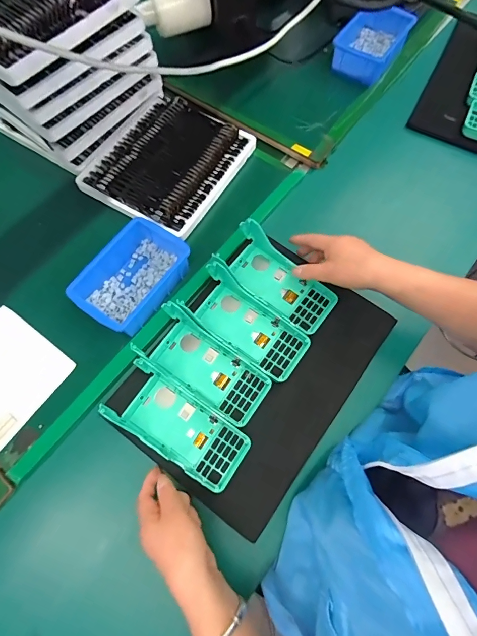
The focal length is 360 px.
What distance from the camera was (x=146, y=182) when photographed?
0.545m

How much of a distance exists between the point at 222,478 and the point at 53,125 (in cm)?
54.8

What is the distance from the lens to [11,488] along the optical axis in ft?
1.399

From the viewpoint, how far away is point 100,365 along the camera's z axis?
0.487 m

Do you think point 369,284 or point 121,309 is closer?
point 369,284

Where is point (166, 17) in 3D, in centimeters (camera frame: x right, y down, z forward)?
(-12.4, -51.7, 61.3)

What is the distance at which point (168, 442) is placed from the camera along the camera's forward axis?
0.441 m

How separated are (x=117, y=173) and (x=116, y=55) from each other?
0.171 meters

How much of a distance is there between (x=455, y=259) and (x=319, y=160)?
0.453 m

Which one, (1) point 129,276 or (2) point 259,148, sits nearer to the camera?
(1) point 129,276

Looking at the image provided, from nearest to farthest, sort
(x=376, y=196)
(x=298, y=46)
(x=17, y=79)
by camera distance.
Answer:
1. (x=17, y=79)
2. (x=298, y=46)
3. (x=376, y=196)

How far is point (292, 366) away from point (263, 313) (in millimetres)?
85

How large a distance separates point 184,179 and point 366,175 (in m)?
0.495

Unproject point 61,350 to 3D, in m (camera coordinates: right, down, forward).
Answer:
(-0.239, 0.044, 0.480)

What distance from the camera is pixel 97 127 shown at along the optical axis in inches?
22.36

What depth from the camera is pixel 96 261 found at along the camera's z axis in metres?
0.490

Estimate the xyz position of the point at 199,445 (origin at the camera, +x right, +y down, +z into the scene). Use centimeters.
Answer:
(-4.8, 15.7, 43.8)

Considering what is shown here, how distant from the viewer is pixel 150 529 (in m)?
0.369

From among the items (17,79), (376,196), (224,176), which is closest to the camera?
(17,79)

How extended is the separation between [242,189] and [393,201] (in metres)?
0.454

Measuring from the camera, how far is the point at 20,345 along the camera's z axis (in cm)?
48.3

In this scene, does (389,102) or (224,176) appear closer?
(224,176)

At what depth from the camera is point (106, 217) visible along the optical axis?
0.605 meters
